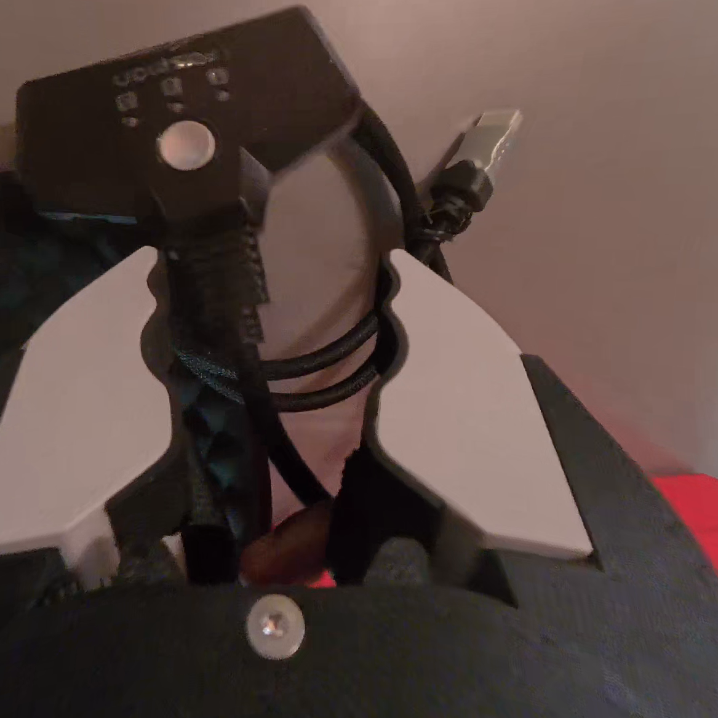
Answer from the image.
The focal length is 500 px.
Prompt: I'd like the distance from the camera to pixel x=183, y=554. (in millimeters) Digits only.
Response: 180

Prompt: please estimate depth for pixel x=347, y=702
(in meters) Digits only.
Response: 0.050

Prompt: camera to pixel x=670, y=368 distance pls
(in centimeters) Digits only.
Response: 31.2

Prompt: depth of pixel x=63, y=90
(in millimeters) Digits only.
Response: 118

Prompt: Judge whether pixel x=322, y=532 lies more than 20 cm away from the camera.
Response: No.

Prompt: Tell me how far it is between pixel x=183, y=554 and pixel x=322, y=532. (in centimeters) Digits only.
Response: 6.1

